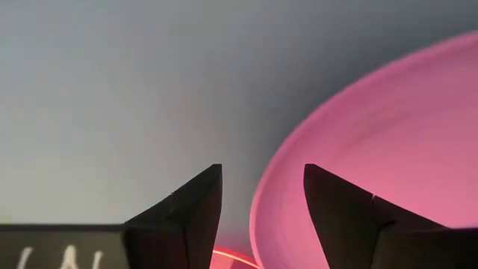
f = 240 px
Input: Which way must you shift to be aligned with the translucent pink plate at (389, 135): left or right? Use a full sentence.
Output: Compared with the jaws, the translucent pink plate at (389, 135) is off to the right.
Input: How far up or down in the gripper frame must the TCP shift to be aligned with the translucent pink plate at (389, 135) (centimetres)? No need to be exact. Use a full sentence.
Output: In the wrist view, the vertical jog that puts the tool tip in line with the translucent pink plate at (389, 135) is 2cm up.
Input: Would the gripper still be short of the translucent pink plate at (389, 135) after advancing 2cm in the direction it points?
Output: No.
